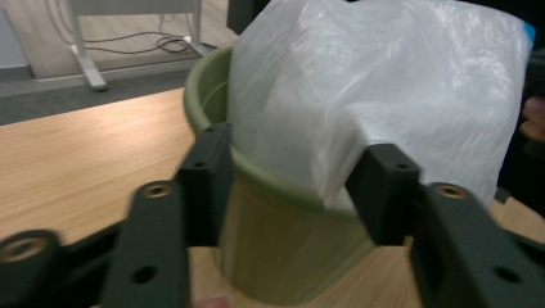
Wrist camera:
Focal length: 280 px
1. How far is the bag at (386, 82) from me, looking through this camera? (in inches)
5.5
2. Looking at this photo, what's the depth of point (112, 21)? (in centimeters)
209.5
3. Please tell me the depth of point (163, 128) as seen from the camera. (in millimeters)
444
